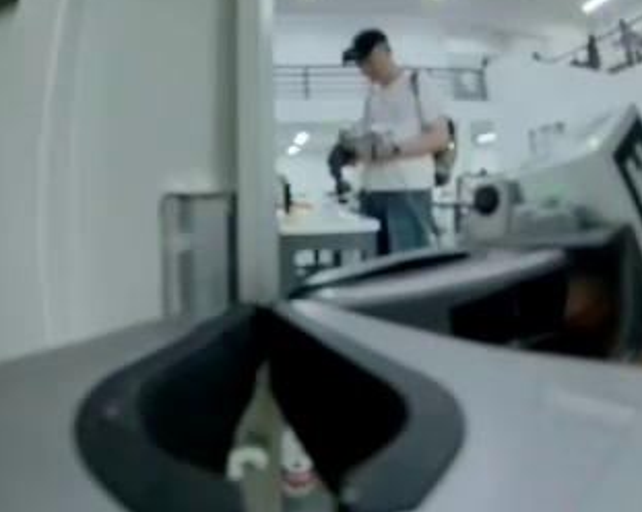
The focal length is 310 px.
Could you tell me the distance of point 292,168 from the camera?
5864mm

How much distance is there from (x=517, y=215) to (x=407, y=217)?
56.63 inches

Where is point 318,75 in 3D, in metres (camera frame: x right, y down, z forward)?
(0.066, -3.471, 5.377)

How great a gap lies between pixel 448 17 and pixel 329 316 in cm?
776.3

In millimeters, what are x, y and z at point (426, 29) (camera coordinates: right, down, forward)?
(2518, -4616, 5468)

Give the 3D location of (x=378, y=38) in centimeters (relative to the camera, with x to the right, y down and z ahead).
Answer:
(30.9, -96.5, 119.6)

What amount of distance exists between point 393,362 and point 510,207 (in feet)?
0.393

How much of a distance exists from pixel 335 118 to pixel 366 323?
6179mm

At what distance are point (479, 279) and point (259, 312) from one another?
7.7 centimetres

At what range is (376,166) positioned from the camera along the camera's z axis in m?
1.497

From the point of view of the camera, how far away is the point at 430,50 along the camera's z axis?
560.4cm

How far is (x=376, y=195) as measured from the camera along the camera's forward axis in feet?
5.105

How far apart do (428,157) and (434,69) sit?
5.859 m

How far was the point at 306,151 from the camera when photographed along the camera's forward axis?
5.845 m

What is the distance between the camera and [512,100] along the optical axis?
549.2 centimetres

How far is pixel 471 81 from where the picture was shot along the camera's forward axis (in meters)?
5.834

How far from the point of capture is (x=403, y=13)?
5.206 metres

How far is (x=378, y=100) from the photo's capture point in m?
1.375
